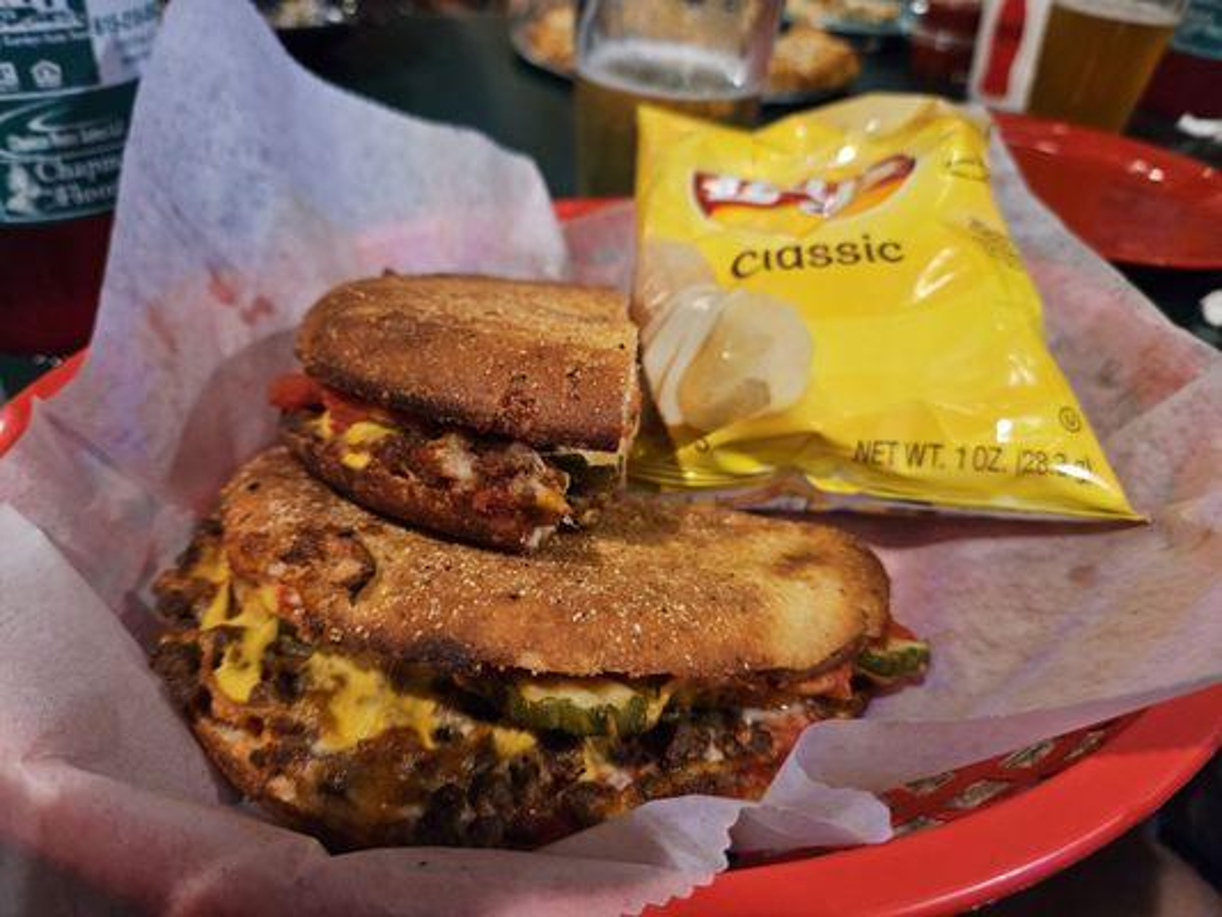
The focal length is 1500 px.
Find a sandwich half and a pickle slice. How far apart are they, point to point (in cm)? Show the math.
Sandwich half: pixel (512, 661), depth: about 30.5 cm
Pickle slice: pixel (583, 707), depth: about 31.1 cm
Gap in the image plane: about 1.8 cm
Depth gap = 31.1 - 30.5 = 0.6 cm
Distance = sqrt(gap in the image plane^2 + depth gap^2) = sqrt(1.8^2 + 0.6^2) = 1.9 cm
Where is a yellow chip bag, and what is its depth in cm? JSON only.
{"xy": [847, 322], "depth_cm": 41.7}
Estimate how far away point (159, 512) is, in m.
0.387
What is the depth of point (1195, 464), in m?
0.385
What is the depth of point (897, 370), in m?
0.410
